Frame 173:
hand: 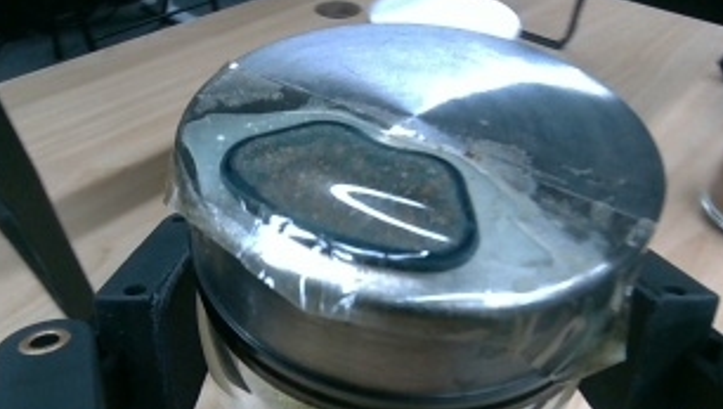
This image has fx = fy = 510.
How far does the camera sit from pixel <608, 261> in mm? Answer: ~65mm.
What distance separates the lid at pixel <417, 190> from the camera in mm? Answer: ~72mm.
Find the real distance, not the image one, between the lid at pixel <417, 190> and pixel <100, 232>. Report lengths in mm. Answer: ~263mm.
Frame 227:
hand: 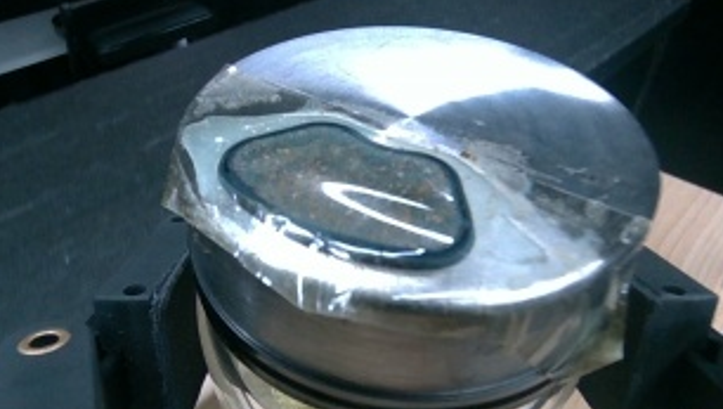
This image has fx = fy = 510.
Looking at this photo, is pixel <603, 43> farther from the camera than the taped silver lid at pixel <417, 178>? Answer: Yep.
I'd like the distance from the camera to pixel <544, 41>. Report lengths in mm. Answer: ~329mm.
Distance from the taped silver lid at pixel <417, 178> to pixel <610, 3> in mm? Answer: ~374mm.
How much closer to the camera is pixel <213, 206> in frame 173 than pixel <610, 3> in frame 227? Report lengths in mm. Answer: 309mm.
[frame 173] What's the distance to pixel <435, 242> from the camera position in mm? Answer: ~65mm.
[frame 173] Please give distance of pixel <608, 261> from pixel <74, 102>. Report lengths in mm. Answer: ~417mm.
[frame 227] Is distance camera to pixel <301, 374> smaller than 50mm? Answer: Nope.
